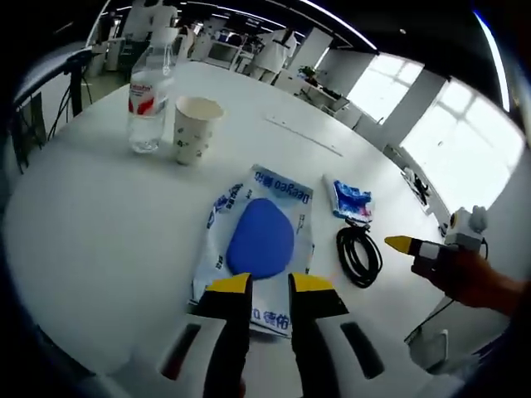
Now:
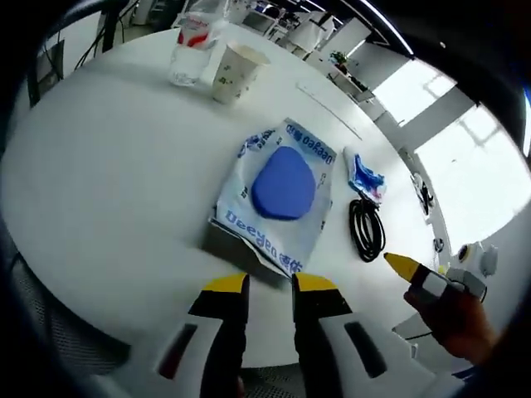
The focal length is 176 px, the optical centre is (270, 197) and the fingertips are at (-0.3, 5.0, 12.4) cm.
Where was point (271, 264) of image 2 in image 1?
[256, 325]
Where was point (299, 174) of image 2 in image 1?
[275, 224]
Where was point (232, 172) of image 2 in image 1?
[203, 246]
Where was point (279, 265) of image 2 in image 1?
[265, 324]
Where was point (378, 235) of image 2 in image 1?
[374, 257]
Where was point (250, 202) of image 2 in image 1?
[227, 271]
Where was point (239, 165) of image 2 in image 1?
[209, 236]
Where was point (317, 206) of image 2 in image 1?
[298, 254]
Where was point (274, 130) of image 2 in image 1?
[242, 184]
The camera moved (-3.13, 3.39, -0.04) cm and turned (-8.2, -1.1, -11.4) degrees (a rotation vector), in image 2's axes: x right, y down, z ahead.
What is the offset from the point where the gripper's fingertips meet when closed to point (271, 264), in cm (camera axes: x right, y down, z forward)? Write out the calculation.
In image 1: (256, 325)
Lens distortion: too large to triangulate
Estimated depth ≈ 13.8 cm
Right of the camera ≈ 0.1 cm
Down from the camera ≈ 5.5 cm
From the fingertips = (right, down, depth) − fingertips = (0.1, 5.5, 13.8) − (-0.3, 5.0, 12.4) = (0.4, 0.5, 1.4) cm
Would closing now pinch that exact spot? maybe
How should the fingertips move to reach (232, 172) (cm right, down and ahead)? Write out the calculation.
In image 1: (203, 246)
Lens distortion: too large to triangulate
Estimated depth ≈ 16.4 cm
Right of the camera ≈ -3.7 cm
Down from the camera ≈ -2.5 cm
From the fingertips = (right, down, depth) − fingertips = (-3.7, -2.5, 16.4) − (-0.3, 5.0, 12.4) = (-3.4, -7.5, 4.0) cm
Would closing now pinch that exact spot? no
